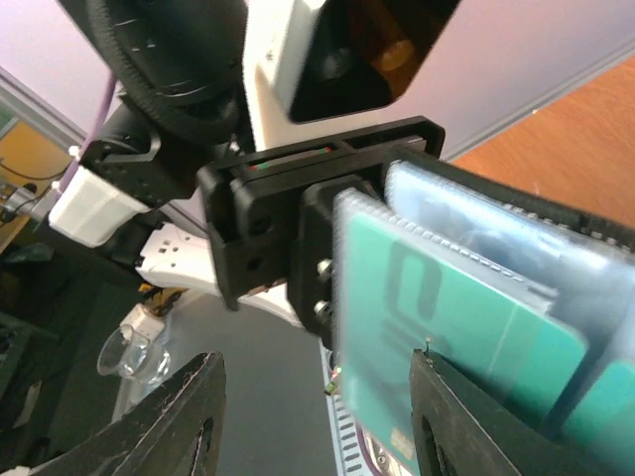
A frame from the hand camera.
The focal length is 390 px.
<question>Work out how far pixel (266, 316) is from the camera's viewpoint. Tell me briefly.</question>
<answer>It's about 63 cm away.</answer>
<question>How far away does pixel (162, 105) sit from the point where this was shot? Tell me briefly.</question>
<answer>The depth is 18 cm.</answer>
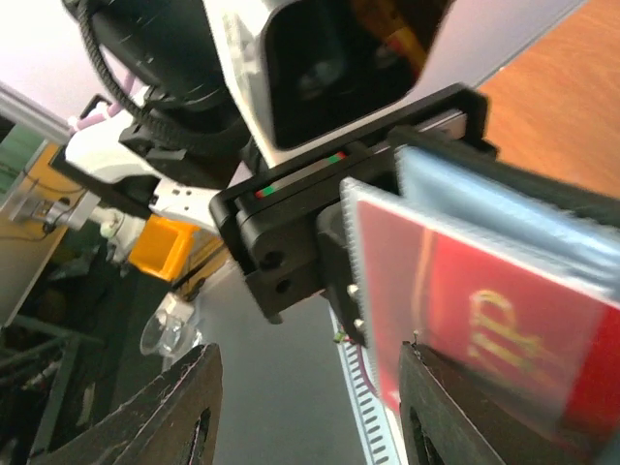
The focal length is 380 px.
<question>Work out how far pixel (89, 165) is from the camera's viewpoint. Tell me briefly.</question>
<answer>It's about 36 cm away.</answer>
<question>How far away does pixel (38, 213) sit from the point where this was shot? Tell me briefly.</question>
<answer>The depth is 75 cm.</answer>
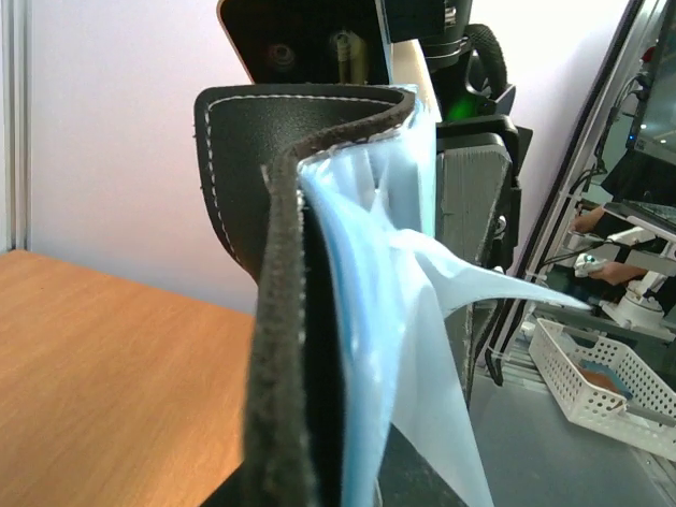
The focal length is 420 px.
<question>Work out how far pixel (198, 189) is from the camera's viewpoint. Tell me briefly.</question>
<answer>It's about 80 cm away.</answer>
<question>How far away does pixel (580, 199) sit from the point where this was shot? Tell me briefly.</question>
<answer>The depth is 72 cm.</answer>
